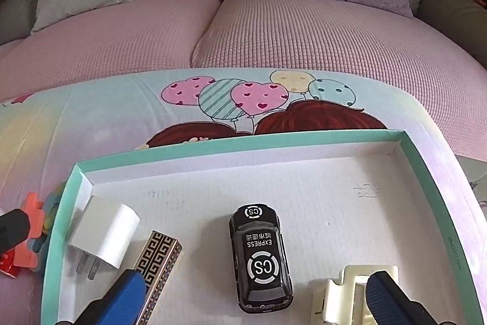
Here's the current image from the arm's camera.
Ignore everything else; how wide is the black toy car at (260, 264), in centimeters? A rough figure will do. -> 3
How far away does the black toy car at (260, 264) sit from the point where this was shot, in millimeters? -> 144
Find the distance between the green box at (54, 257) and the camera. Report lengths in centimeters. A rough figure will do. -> 15
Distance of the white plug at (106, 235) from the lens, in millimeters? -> 156
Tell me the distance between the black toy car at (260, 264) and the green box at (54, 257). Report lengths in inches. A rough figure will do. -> 6
